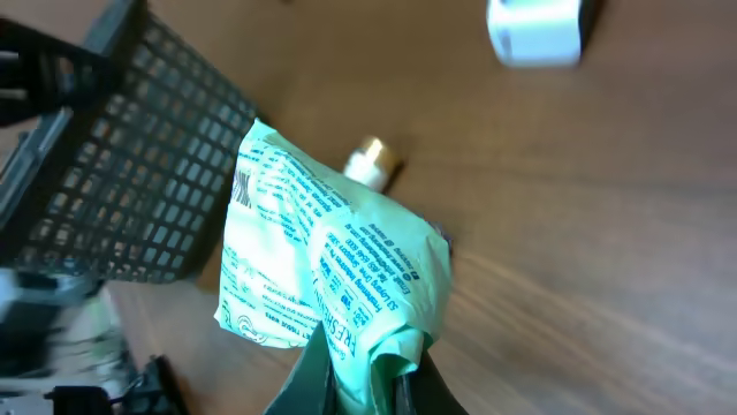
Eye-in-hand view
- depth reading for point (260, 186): 0.11 meters.
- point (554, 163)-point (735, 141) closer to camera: Point (735, 141).
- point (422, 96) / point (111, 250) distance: 0.49 meters.
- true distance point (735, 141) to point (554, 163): 0.12 meters.
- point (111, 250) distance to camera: 0.53 meters.
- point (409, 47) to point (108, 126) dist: 0.43 meters.
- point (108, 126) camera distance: 0.49 meters.
